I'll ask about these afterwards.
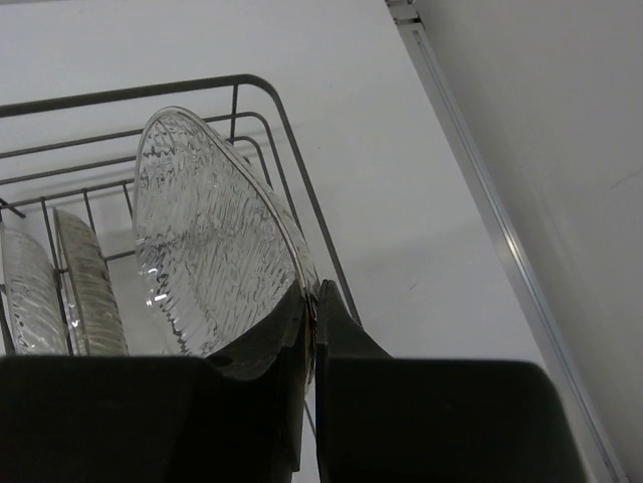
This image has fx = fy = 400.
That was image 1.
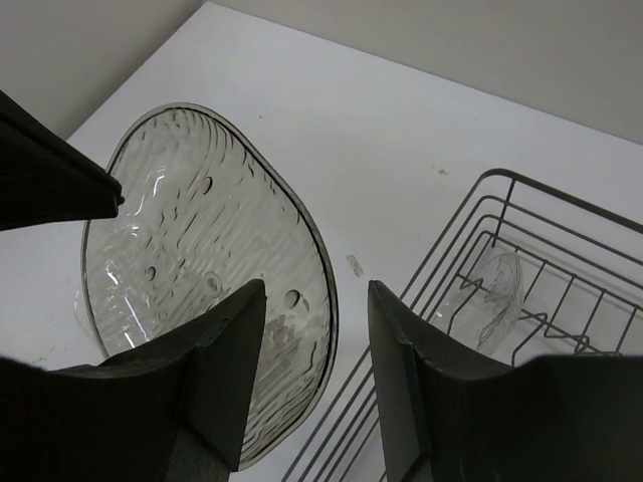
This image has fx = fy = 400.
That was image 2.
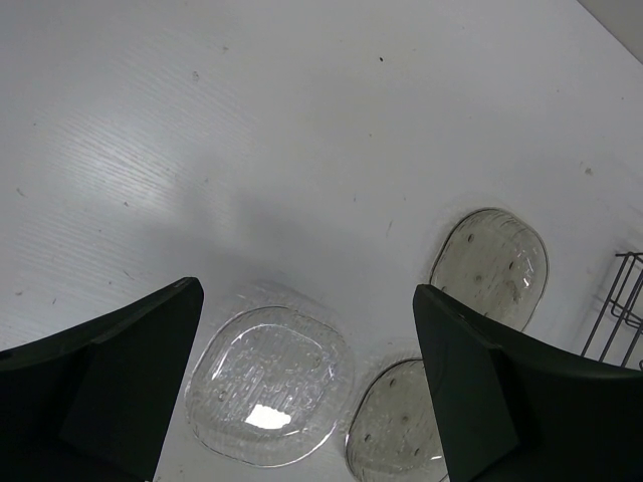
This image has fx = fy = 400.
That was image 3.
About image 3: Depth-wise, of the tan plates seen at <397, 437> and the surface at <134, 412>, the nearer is the surface at <134, 412>.
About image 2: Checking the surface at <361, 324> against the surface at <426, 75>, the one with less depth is the surface at <361, 324>.
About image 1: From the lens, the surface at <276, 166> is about 38.9cm away.
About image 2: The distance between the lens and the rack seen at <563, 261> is 43.1cm.
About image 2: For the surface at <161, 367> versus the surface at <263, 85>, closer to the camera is the surface at <161, 367>.
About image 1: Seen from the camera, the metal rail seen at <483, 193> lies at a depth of 46.7cm.
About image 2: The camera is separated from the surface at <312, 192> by 53.0cm.
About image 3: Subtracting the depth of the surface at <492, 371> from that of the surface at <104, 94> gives 21.3cm.
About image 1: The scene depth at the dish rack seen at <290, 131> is 28.2cm.
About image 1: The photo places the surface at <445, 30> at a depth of 51.2cm.
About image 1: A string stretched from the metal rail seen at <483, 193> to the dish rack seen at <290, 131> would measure 28.0cm.
